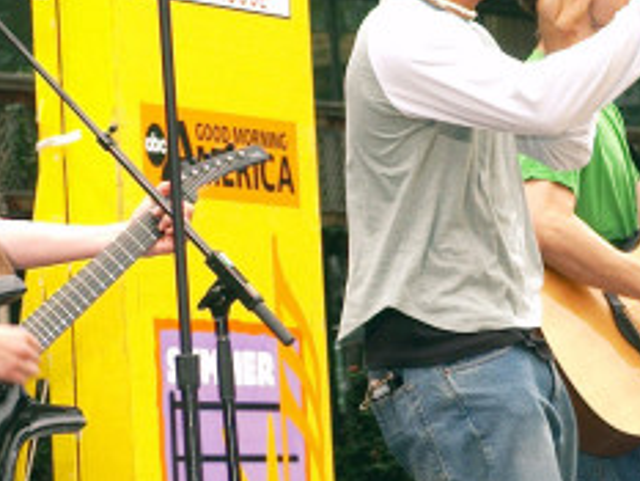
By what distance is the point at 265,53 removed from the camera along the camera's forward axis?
11537 millimetres

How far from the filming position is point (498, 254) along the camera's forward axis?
9.55 meters

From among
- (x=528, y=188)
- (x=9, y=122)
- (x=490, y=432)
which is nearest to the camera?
(x=490, y=432)

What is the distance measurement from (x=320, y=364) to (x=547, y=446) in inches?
96.8

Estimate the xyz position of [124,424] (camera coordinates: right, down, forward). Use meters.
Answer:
(-0.45, 0.43, 10.64)

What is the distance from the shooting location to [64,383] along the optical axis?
35.9 feet

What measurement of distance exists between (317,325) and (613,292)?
822 millimetres

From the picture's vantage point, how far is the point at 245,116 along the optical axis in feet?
37.5

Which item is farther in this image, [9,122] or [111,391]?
[9,122]

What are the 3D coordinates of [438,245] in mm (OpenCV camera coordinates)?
(244, 11, 9466)

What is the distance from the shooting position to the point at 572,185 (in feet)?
37.6

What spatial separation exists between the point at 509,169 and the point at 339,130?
25.3 metres

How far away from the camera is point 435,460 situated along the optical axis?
9.41 m

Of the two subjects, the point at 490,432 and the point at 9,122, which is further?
the point at 9,122

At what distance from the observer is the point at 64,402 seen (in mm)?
11018

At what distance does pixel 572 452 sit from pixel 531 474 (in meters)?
0.57

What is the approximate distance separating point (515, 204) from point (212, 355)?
5.27 feet

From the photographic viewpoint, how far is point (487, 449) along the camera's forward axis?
9252 mm

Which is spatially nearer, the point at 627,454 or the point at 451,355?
the point at 451,355

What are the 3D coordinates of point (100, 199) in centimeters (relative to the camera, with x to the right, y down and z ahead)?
(-52, -10, 1080)

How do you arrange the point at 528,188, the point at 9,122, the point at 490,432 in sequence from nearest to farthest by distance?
the point at 490,432, the point at 528,188, the point at 9,122

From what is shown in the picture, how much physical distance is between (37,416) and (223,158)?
4.02 ft

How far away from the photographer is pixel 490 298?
372 inches
